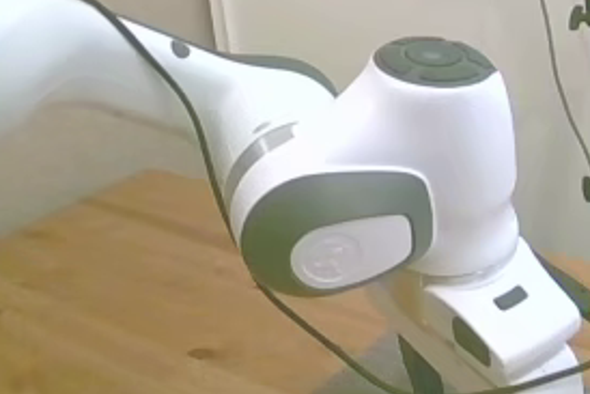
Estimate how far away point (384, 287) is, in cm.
63.0
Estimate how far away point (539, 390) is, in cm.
49.2
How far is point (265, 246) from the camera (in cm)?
46.2
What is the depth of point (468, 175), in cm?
47.5
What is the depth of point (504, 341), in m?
0.487
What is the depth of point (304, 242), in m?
0.456
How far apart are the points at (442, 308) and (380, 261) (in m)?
0.074
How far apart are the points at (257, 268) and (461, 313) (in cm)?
12.9
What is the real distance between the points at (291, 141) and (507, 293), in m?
0.163
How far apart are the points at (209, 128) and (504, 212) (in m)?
0.192
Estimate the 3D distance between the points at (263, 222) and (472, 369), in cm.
19.7
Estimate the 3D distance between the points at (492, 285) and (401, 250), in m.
0.078
